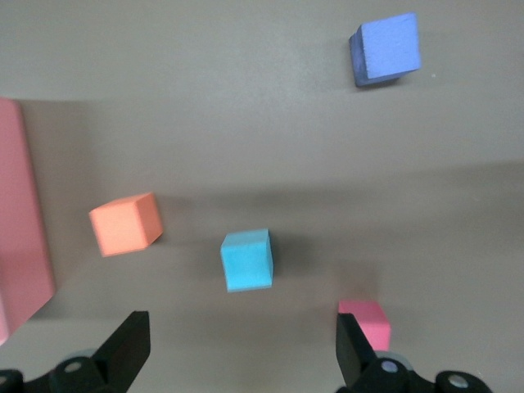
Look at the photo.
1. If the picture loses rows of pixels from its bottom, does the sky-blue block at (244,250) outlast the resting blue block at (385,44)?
no
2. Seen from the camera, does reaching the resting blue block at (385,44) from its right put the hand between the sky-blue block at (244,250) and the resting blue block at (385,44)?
no
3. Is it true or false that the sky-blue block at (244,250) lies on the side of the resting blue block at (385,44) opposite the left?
false
